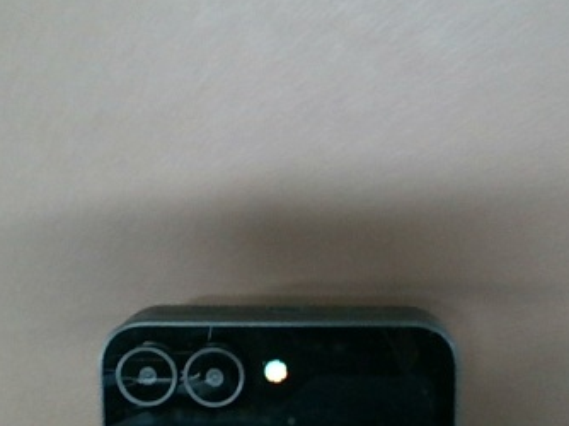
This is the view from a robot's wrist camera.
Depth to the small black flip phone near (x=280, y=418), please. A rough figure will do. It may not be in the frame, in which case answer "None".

125 mm

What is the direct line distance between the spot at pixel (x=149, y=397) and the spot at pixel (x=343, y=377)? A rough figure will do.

37 mm

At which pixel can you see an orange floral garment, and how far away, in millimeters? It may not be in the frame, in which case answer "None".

None

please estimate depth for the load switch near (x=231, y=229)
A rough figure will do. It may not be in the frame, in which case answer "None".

None

